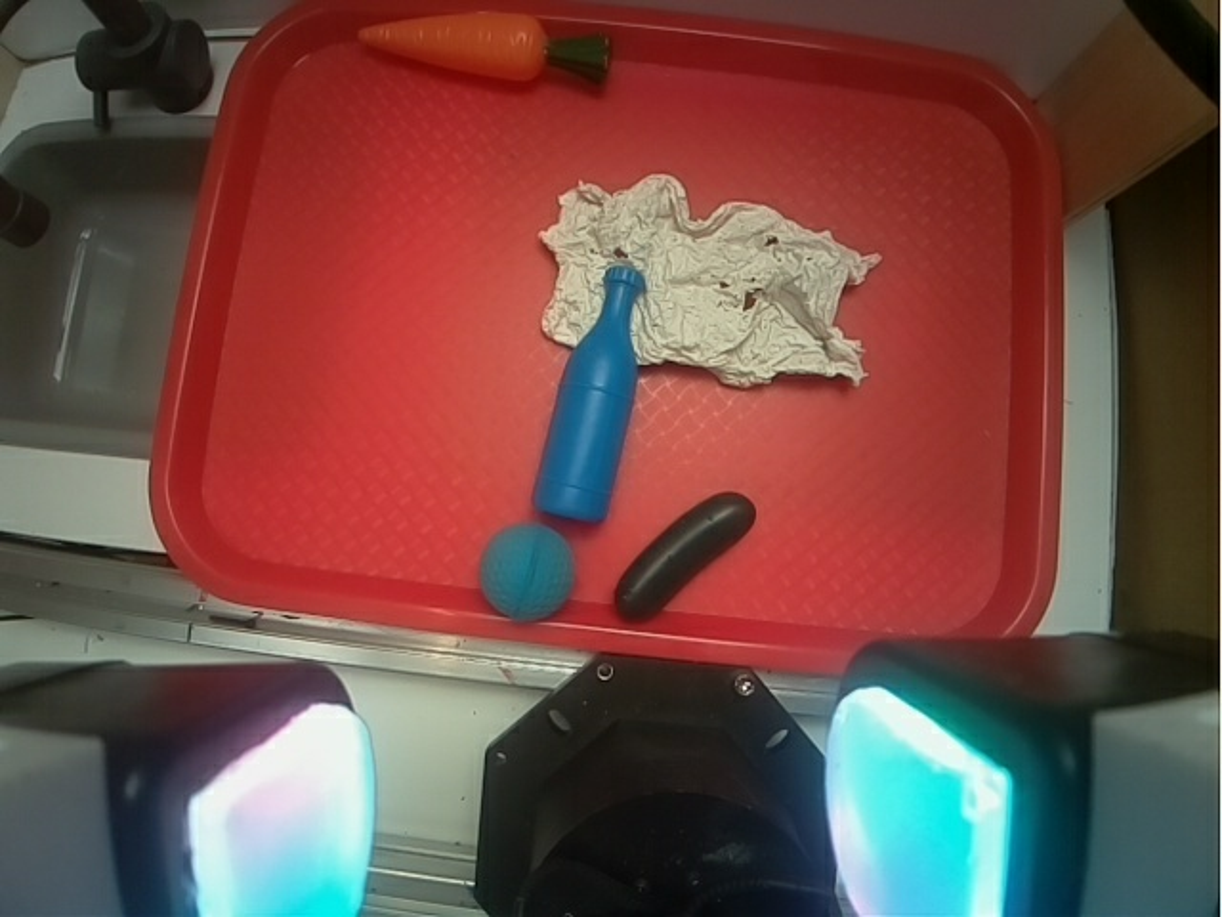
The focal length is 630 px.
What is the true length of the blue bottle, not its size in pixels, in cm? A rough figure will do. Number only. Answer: 11
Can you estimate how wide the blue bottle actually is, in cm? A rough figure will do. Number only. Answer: 3
